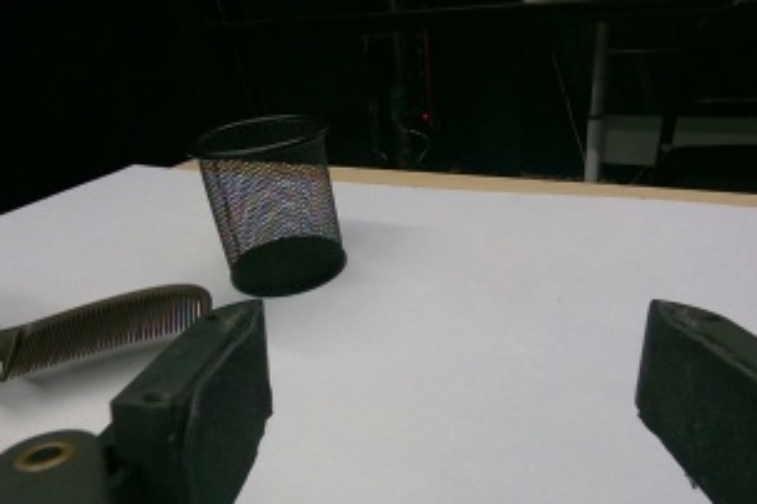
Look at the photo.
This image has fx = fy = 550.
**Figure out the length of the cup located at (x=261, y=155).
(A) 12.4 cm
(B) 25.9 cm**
A

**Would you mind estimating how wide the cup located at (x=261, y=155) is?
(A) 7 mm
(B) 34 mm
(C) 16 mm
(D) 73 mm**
D

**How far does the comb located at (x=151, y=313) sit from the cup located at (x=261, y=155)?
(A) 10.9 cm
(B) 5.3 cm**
A

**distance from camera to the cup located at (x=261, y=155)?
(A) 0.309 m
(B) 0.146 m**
A

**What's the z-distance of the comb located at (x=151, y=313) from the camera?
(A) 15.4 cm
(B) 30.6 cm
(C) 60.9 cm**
B

